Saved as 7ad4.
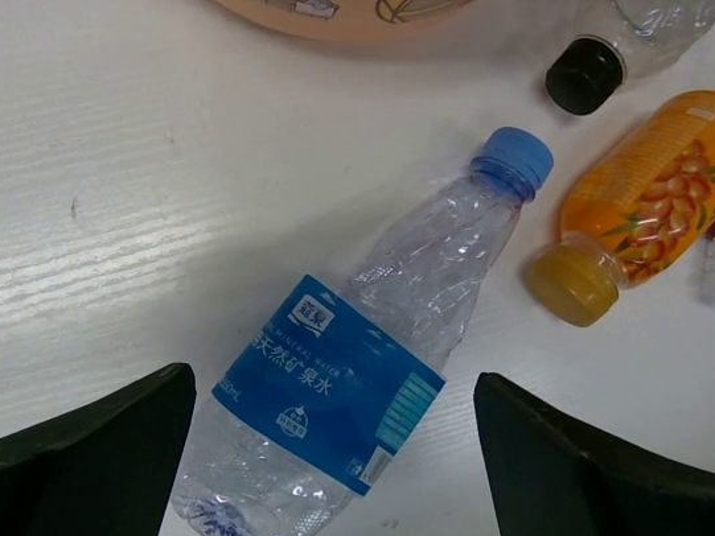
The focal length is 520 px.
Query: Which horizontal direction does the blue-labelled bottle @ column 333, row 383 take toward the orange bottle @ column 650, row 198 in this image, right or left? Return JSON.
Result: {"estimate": "right"}
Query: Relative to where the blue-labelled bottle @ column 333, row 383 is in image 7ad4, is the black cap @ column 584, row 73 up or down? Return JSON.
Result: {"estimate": "up"}
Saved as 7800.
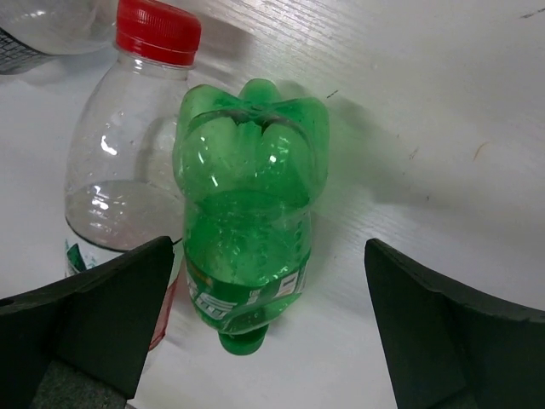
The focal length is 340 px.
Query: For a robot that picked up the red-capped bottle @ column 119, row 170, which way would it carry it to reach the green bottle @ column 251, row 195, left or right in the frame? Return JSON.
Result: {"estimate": "right"}
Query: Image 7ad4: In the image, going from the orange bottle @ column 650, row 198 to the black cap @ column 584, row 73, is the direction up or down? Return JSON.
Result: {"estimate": "up"}
